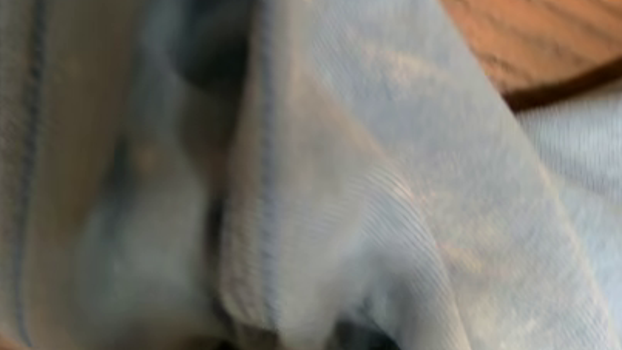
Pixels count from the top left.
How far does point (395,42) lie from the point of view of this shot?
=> 10.8 cm
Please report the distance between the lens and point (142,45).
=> 10.1 cm
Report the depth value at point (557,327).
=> 10.6 cm
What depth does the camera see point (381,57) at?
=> 10.7 cm
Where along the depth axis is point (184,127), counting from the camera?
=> 10.3 cm
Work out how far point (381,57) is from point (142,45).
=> 4.9 cm
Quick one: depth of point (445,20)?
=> 11.2 cm
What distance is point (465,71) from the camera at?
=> 11.3 cm
